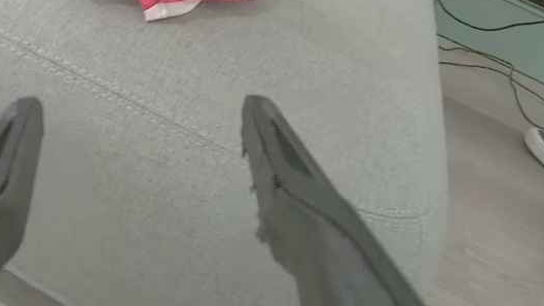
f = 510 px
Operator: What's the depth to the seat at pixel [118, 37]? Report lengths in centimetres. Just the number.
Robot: 33.7
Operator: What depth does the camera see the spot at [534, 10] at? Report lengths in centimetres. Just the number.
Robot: 139.0
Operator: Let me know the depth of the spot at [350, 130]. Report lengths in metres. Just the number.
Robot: 0.370
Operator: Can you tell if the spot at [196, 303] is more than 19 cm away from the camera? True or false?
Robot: True.
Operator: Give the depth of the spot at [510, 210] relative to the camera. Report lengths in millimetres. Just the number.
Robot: 1026
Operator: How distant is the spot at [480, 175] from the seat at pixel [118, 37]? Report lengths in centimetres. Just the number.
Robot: 88.0
